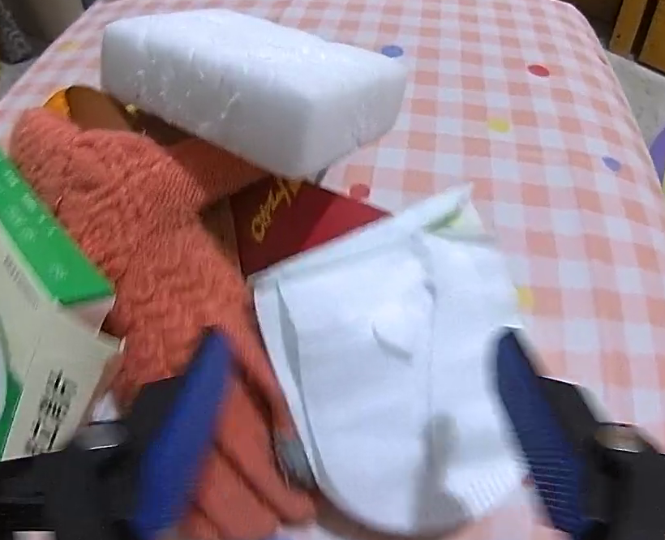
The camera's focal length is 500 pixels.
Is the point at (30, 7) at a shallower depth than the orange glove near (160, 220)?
No.
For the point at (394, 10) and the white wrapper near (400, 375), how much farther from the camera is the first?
About 19.7 cm.
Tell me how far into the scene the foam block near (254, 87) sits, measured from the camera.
About 13.7 cm.
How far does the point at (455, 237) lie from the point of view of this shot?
About 16.0 cm.
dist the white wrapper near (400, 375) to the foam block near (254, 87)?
About 9.4 cm.
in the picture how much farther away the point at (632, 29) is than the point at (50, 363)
About 86.4 cm.
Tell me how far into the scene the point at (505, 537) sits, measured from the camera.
About 14.5 cm.
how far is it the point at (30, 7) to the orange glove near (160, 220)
About 135.9 cm.
